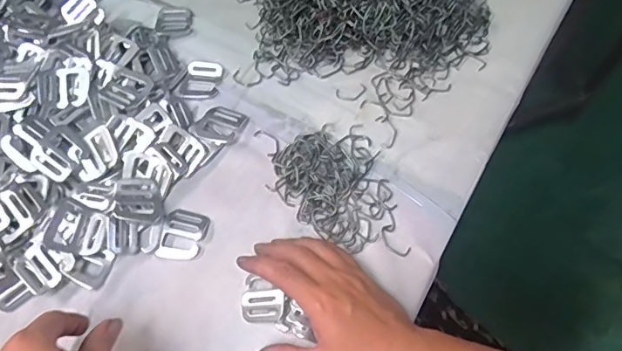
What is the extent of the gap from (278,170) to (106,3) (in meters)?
0.307

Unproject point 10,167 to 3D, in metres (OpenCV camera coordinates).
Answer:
(-0.274, -0.008, 0.435)

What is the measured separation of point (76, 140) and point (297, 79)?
0.742ft

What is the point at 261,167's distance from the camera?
465mm

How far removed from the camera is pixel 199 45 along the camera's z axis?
1.751 ft

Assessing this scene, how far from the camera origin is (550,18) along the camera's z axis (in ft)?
1.805

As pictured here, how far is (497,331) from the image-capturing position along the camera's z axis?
57.64 inches

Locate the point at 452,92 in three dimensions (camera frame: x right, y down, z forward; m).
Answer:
(0.147, -0.087, 0.509)

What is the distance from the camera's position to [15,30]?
480mm

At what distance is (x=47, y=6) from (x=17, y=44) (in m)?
0.099

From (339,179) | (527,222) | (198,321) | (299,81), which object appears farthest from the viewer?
(527,222)

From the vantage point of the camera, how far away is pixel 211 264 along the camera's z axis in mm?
424

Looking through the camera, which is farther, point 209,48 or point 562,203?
point 562,203

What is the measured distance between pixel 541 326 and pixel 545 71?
28.03 inches

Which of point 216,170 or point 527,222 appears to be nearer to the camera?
point 216,170

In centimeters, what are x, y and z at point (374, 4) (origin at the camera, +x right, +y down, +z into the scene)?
(6.7, -17.9, 51.0)

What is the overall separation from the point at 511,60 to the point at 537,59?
0.095ft

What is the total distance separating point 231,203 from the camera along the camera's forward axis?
1.478ft

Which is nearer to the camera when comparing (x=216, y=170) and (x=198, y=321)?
(x=198, y=321)

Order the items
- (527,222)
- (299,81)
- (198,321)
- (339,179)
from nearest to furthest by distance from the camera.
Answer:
(198,321) → (339,179) → (299,81) → (527,222)

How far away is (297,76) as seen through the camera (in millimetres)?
513

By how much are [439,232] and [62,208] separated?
1.095 feet

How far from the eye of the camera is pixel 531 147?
1.409m
